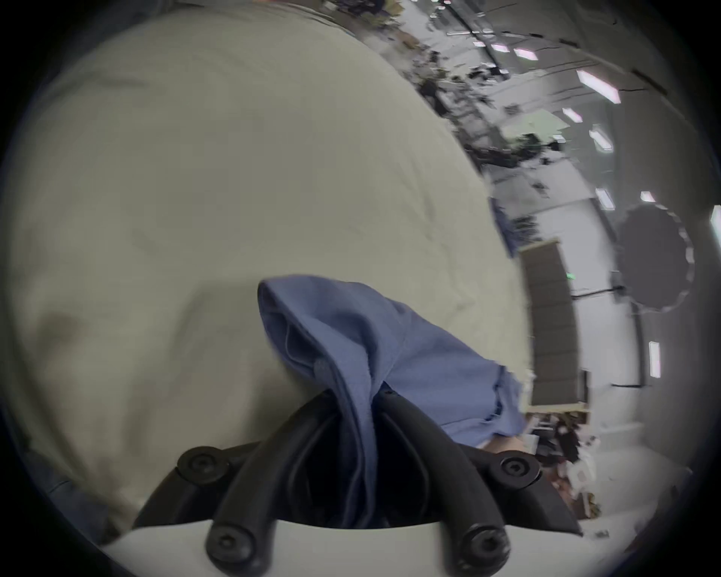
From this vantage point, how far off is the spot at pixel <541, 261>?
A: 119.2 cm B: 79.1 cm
A
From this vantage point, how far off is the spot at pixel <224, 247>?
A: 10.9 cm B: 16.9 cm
A
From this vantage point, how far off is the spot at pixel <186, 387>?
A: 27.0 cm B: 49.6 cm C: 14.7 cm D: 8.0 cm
D
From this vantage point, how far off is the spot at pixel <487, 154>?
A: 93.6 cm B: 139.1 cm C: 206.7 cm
C
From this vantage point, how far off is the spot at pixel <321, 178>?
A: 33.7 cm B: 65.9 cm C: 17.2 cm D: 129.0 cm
C
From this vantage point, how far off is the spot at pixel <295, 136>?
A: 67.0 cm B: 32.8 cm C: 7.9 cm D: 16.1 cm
D
